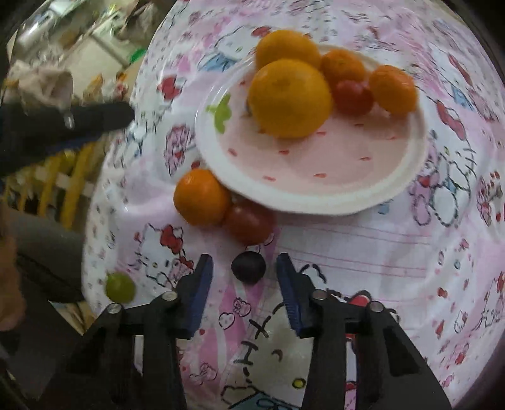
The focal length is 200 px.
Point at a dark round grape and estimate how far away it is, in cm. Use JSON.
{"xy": [249, 265], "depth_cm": 12.5}
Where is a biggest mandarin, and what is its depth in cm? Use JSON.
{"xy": [290, 101], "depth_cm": 10.7}
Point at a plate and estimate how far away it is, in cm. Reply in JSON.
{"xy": [353, 164], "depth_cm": 12.6}
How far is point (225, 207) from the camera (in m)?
0.131
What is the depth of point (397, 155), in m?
0.103
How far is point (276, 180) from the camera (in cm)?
13.4
